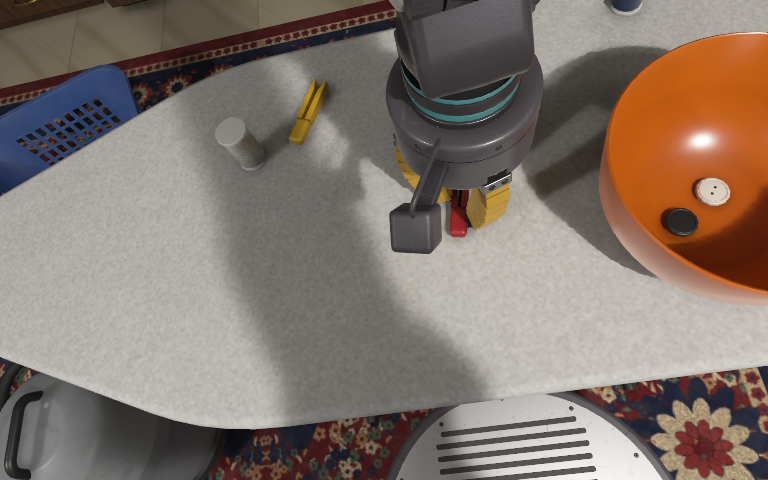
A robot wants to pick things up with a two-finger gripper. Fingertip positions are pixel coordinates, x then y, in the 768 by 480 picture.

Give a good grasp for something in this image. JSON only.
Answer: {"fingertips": [[224, 166], [266, 132]]}

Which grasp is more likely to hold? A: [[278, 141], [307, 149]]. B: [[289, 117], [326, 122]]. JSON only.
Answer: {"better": "B", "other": "blocked"}

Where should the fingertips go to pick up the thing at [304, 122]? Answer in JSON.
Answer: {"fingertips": [[293, 111], [326, 118]]}

